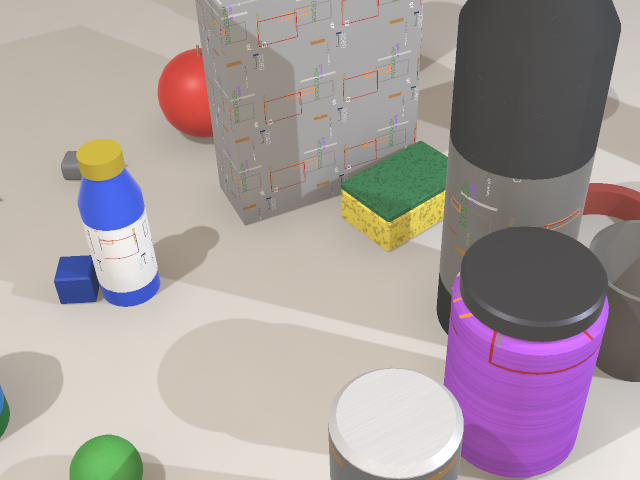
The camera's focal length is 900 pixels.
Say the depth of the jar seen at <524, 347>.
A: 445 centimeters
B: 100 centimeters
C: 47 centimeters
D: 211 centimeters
C
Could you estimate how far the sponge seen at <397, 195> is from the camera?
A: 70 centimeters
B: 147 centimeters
A
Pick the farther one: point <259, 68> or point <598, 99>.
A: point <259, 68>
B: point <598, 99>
A
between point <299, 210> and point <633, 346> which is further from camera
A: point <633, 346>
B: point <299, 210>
B
